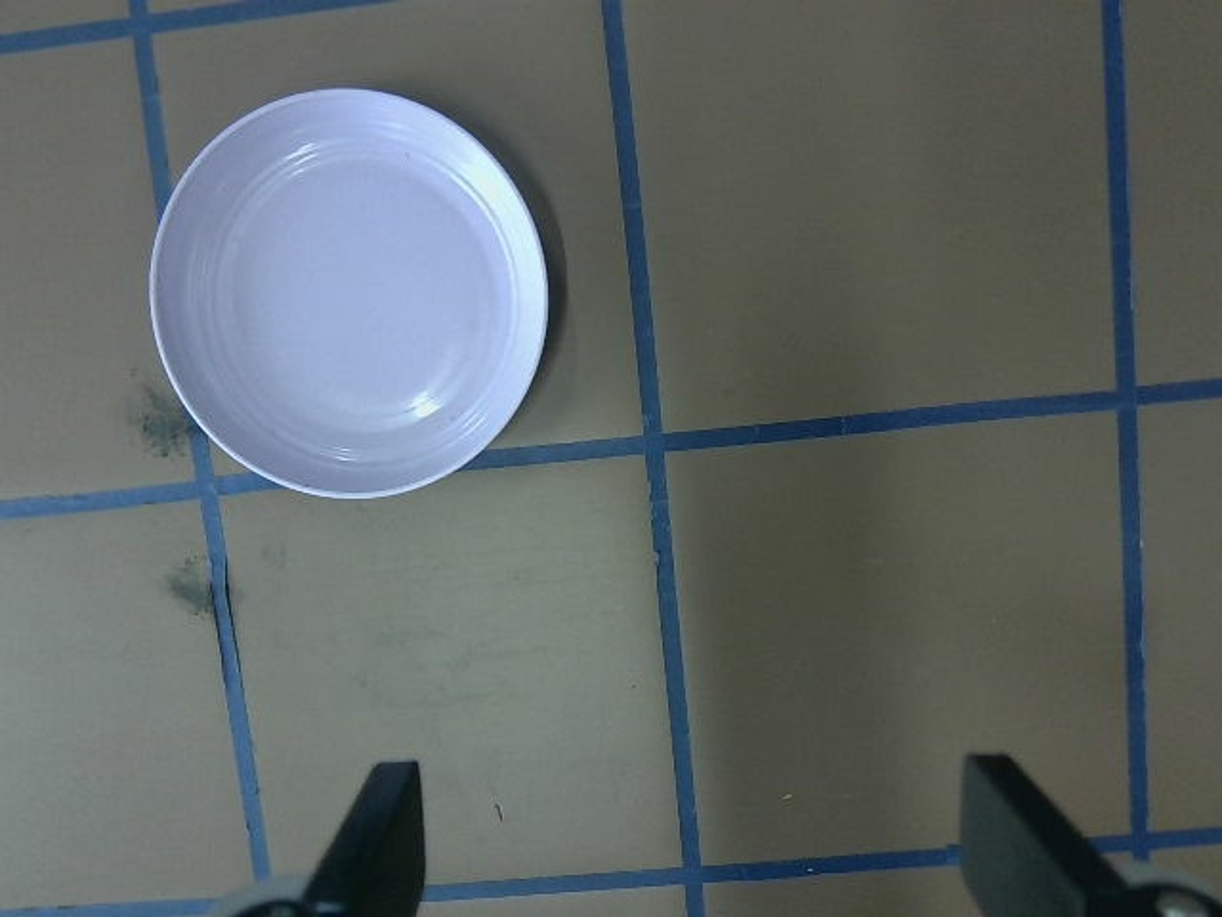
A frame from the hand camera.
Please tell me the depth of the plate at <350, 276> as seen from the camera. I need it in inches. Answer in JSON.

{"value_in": 18.0}

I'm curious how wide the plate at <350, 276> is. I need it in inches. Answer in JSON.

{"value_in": 7.8}

